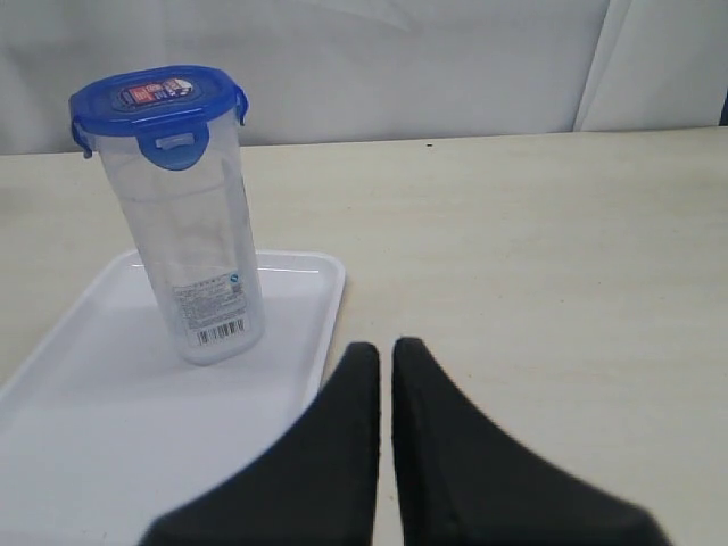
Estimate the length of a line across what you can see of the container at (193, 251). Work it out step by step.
Actual span: about 18.7 cm
Opposite edges: (156, 69), (177, 355)
Apparent span = sqrt((177 - 156)^2 + (355 - 69)^2) = 287 px
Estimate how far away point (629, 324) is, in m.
0.409
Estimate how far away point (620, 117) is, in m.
0.692
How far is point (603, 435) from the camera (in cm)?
33.2
